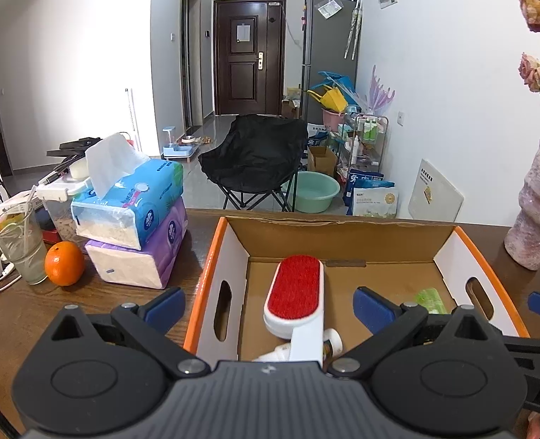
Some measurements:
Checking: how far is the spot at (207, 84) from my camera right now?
377cm
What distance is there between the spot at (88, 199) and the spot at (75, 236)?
13cm
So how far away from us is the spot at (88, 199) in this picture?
24cm
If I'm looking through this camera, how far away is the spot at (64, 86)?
194cm
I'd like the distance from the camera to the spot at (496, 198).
68cm
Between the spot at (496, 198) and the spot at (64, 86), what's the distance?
358cm
